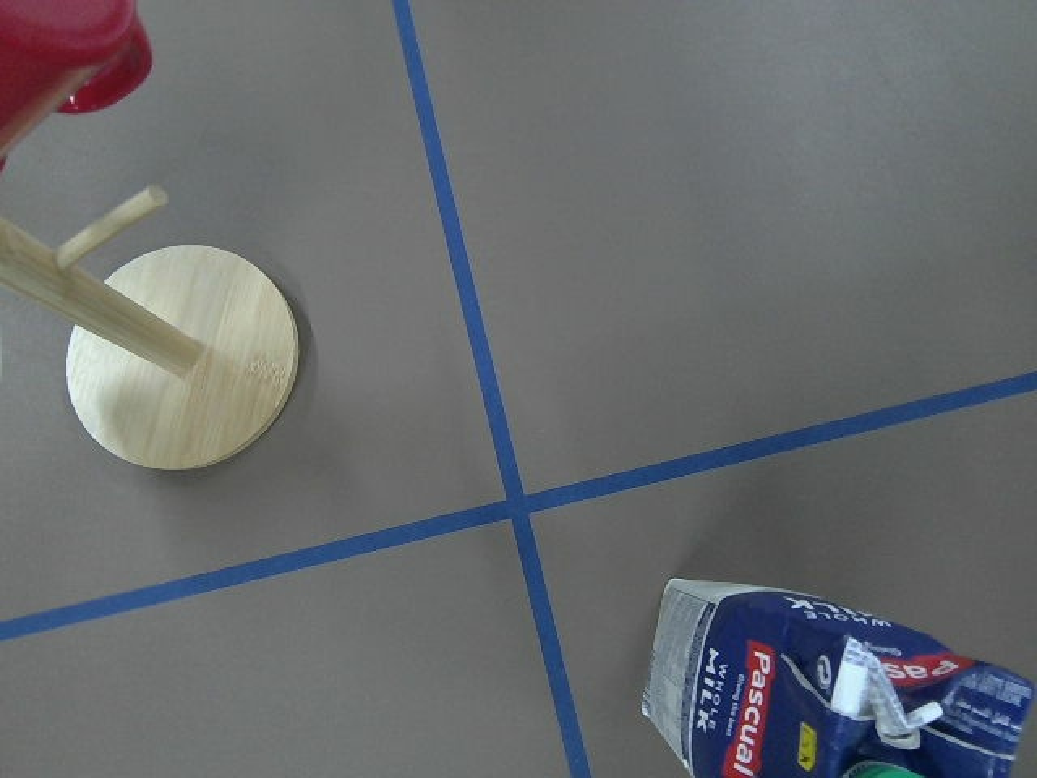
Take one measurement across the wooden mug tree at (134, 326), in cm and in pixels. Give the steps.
True size: about 11.5 cm
Endpoints: (66, 366), (247, 261)
Apparent size = sqrt((247 - 66)^2 + (366 - 261)^2) = 209 px
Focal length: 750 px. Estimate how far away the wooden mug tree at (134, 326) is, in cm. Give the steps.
Depth = focal length * true size / apparent size = 750 * 11.5 / 209 = 41.3 cm
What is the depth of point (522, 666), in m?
0.397
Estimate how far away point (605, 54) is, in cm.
46.4
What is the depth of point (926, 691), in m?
0.218
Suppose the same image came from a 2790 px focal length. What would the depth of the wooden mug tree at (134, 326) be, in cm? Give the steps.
Depth = focal length * true size / apparent size = 2790 * 11.5 / 209 = 153.5 cm
